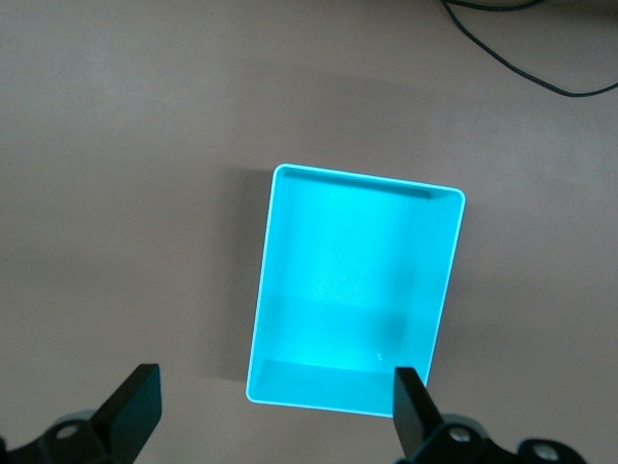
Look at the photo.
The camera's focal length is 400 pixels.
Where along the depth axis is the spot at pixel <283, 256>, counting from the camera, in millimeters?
Roughly 604 mm.
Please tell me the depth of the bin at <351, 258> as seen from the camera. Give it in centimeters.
Estimated at 60.9 cm.
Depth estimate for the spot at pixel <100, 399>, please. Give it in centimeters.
Roughly 63.3 cm from the viewpoint.
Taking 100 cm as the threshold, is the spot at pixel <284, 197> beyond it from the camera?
nope
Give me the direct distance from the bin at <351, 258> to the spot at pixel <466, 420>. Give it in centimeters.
The distance is about 34.5 cm.
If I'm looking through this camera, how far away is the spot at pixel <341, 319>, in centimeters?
62.6 cm.
